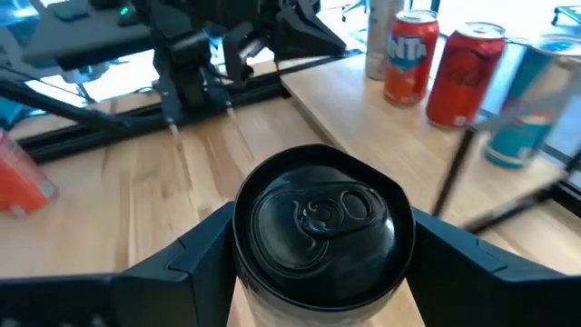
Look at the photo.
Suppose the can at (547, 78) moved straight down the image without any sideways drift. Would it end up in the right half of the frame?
Yes
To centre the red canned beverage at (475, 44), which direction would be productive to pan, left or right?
Right
